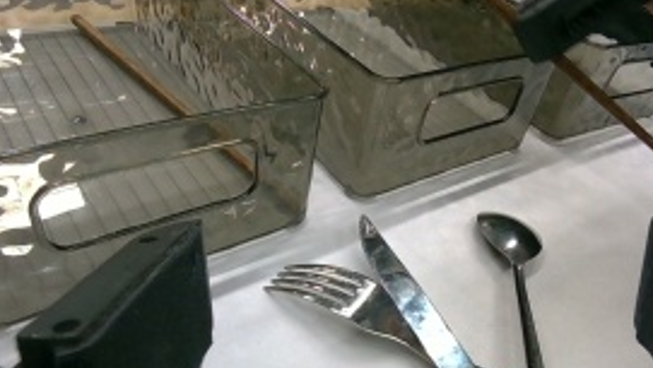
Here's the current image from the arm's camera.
1. For this image, determine the depth of the spot at x=116, y=205. (Unit: centimetres) Reply in plain English.
The distance between the lens and the spot at x=116, y=205 is 26.5 centimeters.
2. For this image, determine the depth of the spot at x=6, y=232. (Unit: centimetres) Reply in plain English.
The distance between the lens and the spot at x=6, y=232 is 18.4 centimeters.
3. For this image, determine the depth of the spot at x=326, y=159. (Unit: centimetres) Reply in plain English.
The distance between the lens and the spot at x=326, y=159 is 30.6 centimeters.
4. For this image, determine the depth of the spot at x=208, y=205. (Unit: centimetres) Reply in plain English.
The distance between the lens and the spot at x=208, y=205 is 22.8 centimeters.
5. For this image, determine the depth of the spot at x=256, y=39. (Unit: centimetres) Reply in plain English.
The distance between the lens and the spot at x=256, y=39 is 26.7 centimeters.
6. For this image, determine the depth of the spot at x=569, y=309. (Unit: centimetres) Reply in plain English.
The distance between the lens and the spot at x=569, y=309 is 24.8 centimeters.
7. From the camera, how far is the spot at x=153, y=46 in centimetres? Reply in plain English.
The estimated depth of the spot at x=153, y=46 from the camera is 40.0 centimeters.
